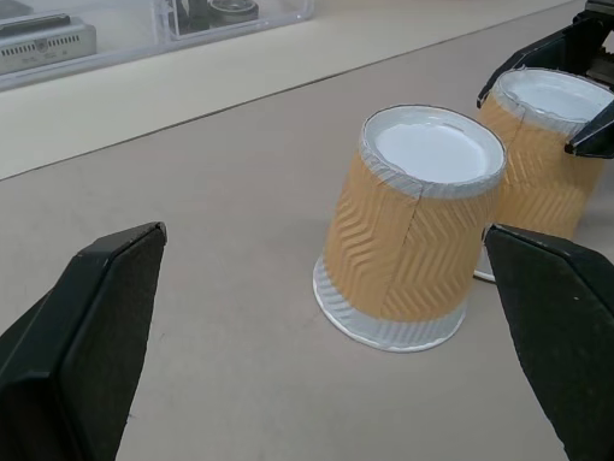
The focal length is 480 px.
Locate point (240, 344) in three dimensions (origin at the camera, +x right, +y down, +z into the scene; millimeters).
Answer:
(-29, 49, 204)

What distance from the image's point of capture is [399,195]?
0.545ft

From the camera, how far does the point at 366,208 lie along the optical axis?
177mm

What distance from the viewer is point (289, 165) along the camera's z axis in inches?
11.54

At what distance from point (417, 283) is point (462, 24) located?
1.263ft

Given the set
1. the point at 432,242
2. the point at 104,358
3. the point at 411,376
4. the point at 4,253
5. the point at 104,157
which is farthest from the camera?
the point at 104,157

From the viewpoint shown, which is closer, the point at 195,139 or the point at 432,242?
the point at 432,242

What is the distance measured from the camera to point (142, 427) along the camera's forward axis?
17.5 cm

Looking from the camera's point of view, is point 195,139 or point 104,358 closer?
point 104,358

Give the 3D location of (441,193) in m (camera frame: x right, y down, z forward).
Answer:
(0.045, -0.013, 0.163)

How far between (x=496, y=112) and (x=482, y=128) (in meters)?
0.039

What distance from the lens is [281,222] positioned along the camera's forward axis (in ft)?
0.842

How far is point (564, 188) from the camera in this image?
0.699 ft

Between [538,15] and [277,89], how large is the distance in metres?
0.339

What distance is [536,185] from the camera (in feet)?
0.704

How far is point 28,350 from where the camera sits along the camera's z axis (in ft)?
0.197

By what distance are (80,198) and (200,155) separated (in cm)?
7.5

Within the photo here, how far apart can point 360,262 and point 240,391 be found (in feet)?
0.228

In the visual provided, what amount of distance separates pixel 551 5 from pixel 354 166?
1.648 feet

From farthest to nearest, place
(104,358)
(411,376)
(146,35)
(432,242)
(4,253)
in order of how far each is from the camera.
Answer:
(146,35), (4,253), (411,376), (432,242), (104,358)

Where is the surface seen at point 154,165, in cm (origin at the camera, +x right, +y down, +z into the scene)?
(-9.3, -4.0, 28.5)

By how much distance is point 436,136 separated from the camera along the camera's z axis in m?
0.182

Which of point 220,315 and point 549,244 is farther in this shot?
point 220,315
